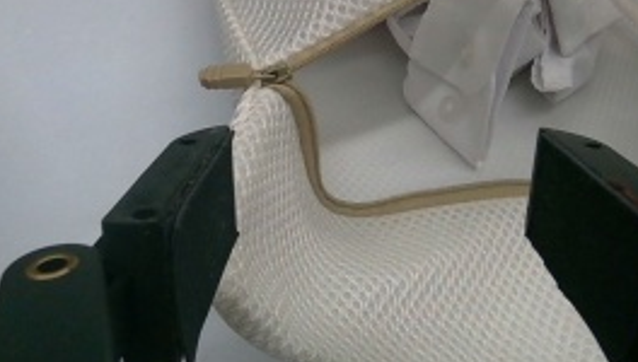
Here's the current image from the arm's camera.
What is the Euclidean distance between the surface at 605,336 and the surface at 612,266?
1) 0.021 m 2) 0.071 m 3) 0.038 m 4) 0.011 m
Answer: 4
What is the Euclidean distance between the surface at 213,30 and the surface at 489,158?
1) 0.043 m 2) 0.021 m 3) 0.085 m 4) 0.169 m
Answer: 4
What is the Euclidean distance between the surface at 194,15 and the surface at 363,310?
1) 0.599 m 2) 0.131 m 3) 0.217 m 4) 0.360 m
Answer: 3
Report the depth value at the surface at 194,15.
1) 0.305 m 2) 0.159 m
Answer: 1
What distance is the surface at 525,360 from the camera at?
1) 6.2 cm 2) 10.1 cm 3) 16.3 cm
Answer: 3
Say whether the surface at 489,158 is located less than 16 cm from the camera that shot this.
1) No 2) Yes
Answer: 1
